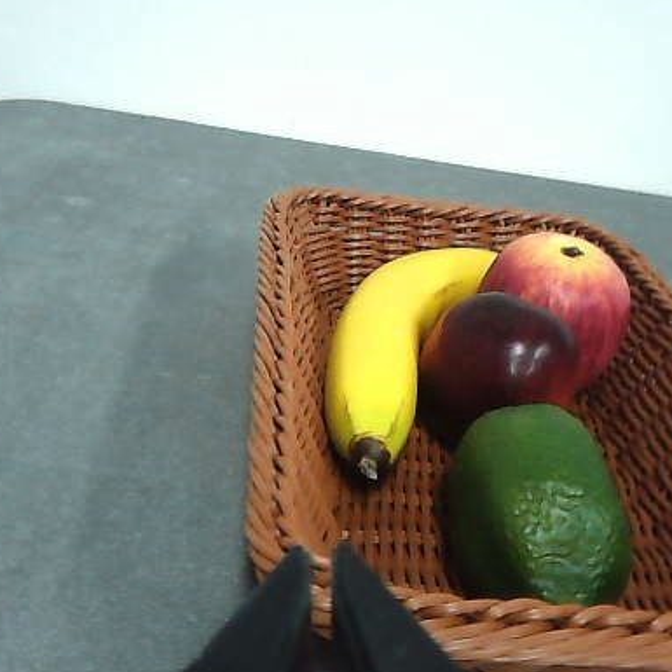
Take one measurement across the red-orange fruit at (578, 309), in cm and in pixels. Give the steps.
True size: about 6.6 cm
Edges: (517, 243), (616, 350)
Size in the image = sqrt((616 - 517)^2 + (350 - 243)^2) = 146 px
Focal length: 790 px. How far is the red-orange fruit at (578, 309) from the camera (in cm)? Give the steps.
Depth = focal length * true size / size in the image = 790 * 6.6 / 146 = 35.7 cm
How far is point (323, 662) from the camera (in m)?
0.242
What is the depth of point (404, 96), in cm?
70.6
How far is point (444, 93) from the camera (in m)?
0.704
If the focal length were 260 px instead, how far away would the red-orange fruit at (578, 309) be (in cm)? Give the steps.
Depth = focal length * true size / size in the image = 260 * 6.6 / 146 = 11.8 cm
